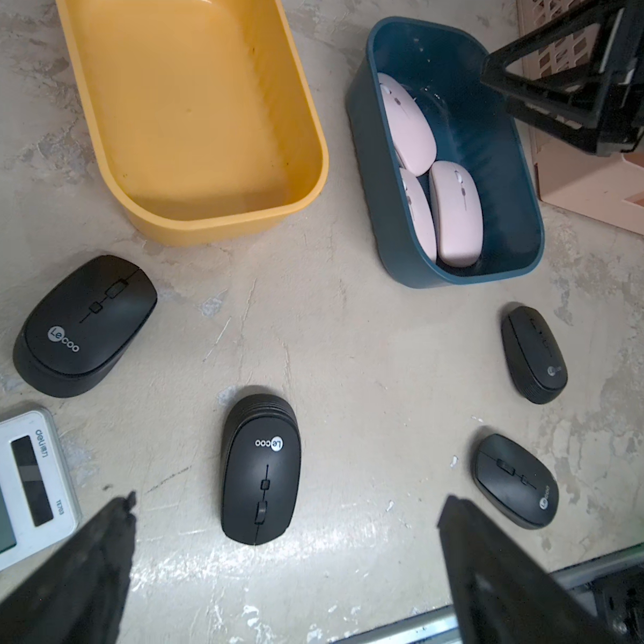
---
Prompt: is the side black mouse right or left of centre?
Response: Right

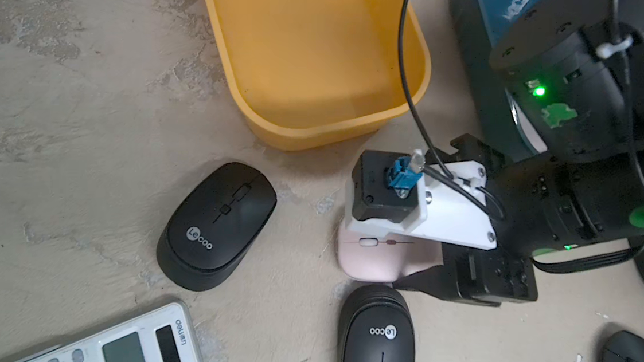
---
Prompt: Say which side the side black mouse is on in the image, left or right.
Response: Left

